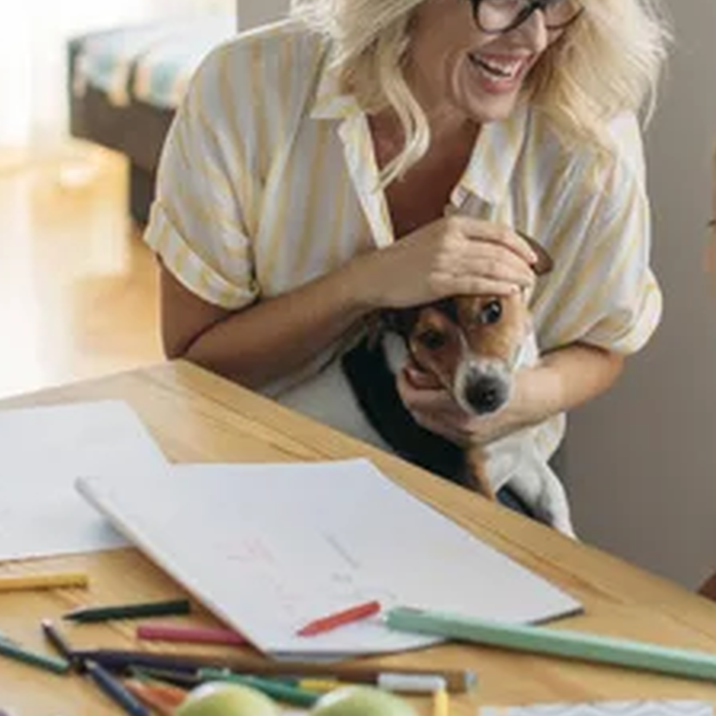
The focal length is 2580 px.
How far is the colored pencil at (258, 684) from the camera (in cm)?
170.5
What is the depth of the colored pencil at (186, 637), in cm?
179.9
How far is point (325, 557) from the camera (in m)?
1.941
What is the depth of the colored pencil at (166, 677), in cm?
174.2
